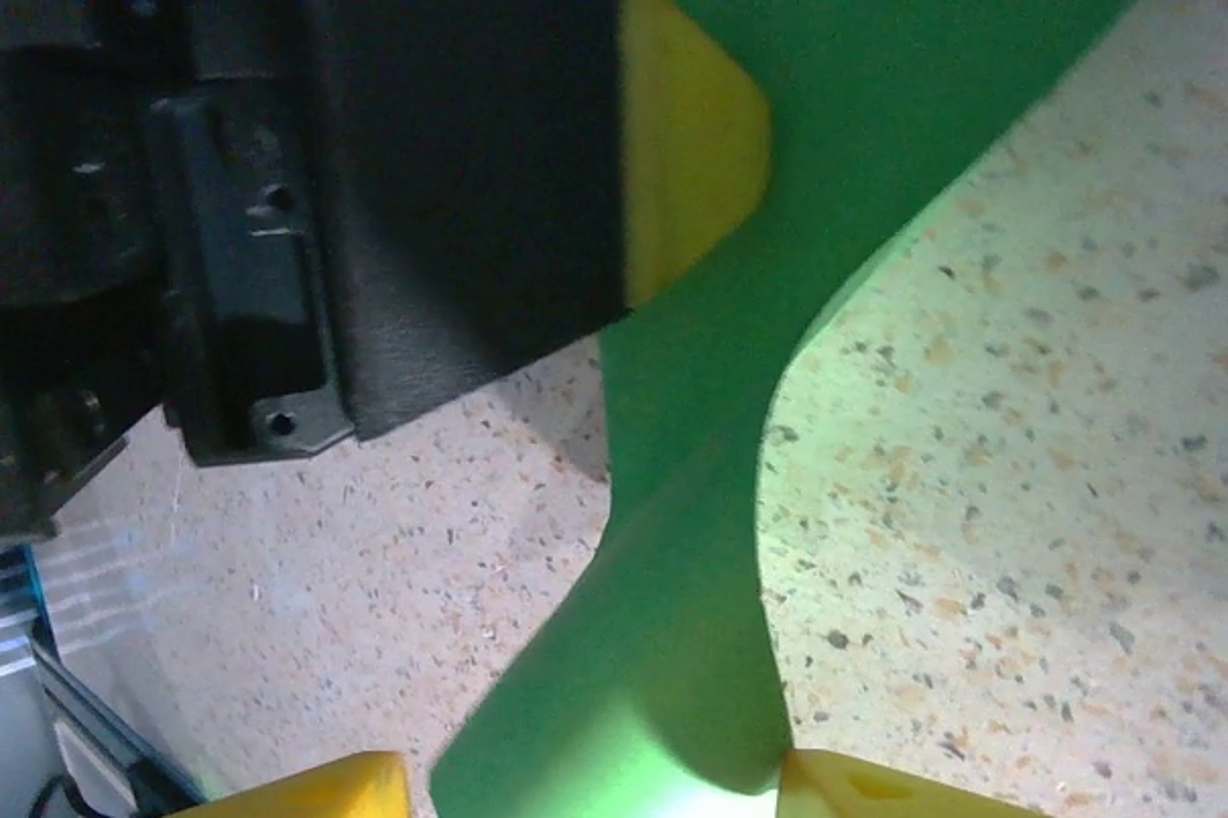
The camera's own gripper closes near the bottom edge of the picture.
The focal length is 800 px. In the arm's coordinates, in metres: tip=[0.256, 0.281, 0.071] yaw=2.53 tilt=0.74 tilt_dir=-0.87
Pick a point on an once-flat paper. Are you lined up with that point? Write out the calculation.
Once-flat paper: pixel (680, 672)
Spot straight below the gripper: (680, 728)
Error right in the picture ≈ -0.003 m
Error up in the picture ≈ 0.005 m
Picture right, in the arm's axes = (cos(yaw), sin(yaw)) = (cos(2.53), sin(2.53)) = (-0.819, 0.574)
Picture up, in the arm's axes = (-sin(yaw), cos(yaw)) = (-0.574, -0.819)
Move = error right × picture right + error up × picture up = -0.003 × (-0.819, 0.574) + 0.005 × (-0.574, -0.819) = (0.000, -0.006) m
Goal = tip + move = (0.256, 0.281) + (0.000, -0.006) = (0.256, 0.275) m
Distance to move = √(0.000² + (-0.006)²) = 0.006 m
Lined up (within 0.02 m)? 0.006 < 0.02, so yes
